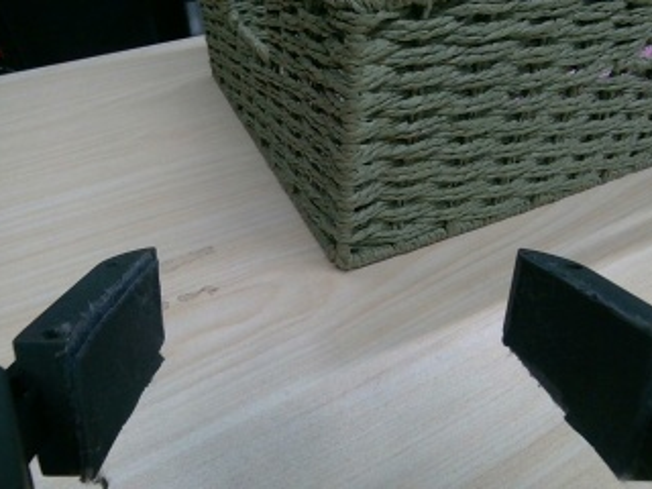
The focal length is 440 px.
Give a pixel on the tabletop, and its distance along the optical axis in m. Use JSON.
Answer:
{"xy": [47, 161], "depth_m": 0.290}

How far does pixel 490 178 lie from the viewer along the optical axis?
8.81 inches

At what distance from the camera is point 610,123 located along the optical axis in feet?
0.78

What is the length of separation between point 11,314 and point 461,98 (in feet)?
0.75

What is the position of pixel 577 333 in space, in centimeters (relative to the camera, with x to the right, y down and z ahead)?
(4.6, 1.6, 8.4)

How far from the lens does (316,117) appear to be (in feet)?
0.64

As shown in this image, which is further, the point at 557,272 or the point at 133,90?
the point at 133,90

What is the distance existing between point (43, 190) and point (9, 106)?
13.5 cm

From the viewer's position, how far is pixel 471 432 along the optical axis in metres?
0.17

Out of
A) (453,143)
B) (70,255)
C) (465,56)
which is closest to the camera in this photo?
(465,56)

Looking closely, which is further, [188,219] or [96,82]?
[96,82]

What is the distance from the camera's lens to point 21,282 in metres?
0.22

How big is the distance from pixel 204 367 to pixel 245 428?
3.3 cm

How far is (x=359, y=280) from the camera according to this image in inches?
8.64

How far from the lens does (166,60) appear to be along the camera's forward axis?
0.40 meters

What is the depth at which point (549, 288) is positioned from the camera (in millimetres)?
91

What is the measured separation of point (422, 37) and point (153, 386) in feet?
0.56

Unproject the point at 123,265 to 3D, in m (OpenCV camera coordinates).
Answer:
(-0.041, 0.004, 0.086)
